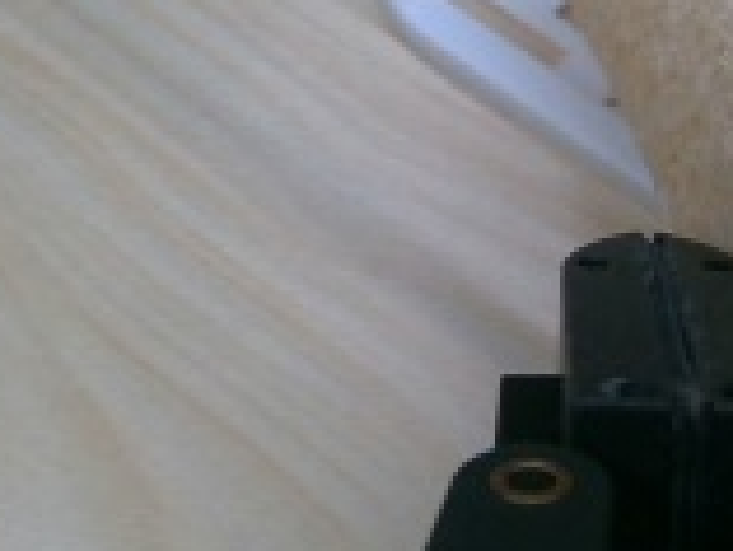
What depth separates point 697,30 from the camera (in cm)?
9.8

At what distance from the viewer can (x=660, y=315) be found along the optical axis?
8.4 centimetres

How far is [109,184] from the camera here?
0.496 ft

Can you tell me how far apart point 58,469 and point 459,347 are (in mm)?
52

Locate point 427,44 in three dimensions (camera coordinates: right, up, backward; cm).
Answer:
(0.9, 3.4, -15.0)

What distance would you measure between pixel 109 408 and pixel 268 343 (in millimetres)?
21

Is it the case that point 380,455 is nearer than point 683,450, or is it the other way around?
point 683,450

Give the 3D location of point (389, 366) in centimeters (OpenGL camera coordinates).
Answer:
(0.4, -1.2, -13.4)

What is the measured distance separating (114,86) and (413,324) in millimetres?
59

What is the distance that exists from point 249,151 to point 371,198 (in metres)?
0.019

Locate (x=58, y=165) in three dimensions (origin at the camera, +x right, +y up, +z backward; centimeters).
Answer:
(-4.3, 1.6, -15.4)

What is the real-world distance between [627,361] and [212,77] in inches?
3.82

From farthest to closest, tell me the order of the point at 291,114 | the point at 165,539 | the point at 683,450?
the point at 291,114, the point at 165,539, the point at 683,450

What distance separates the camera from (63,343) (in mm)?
142

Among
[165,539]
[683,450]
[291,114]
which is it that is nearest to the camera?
[683,450]

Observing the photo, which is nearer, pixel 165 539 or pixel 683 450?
pixel 683 450

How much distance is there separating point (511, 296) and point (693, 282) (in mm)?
50

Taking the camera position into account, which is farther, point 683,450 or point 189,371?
point 189,371

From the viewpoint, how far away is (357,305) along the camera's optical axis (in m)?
0.139

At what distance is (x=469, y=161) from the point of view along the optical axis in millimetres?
145

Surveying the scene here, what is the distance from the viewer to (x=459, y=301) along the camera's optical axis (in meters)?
0.137

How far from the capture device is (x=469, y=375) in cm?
13.2

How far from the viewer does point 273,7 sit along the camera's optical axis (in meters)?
0.161
